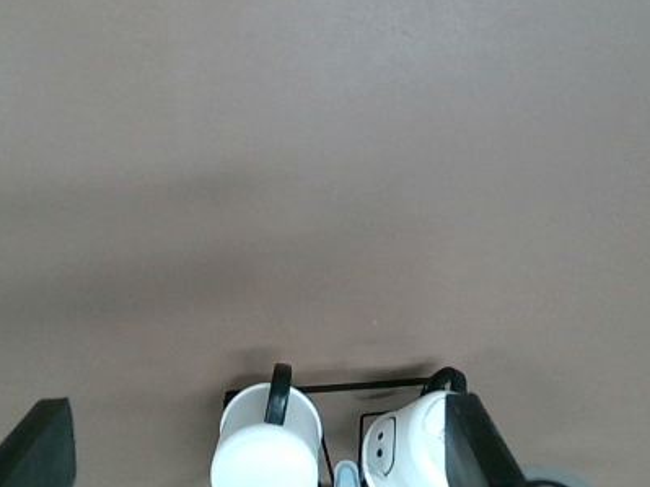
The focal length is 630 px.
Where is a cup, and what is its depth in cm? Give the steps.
Position in the image: (271, 430)
Opposite edges: (219, 443), (318, 450)
Span in pixels = sqrt((318 - 219)^2 + (450 - 443)^2) = 99 px
Actual span ≈ 8.1 cm
Depth = focal length * actual span / span in pixels = 630 * 8.1 / 99 = 51.5 cm
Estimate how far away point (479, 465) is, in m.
0.118
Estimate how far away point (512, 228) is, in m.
0.622
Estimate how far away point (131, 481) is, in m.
0.663
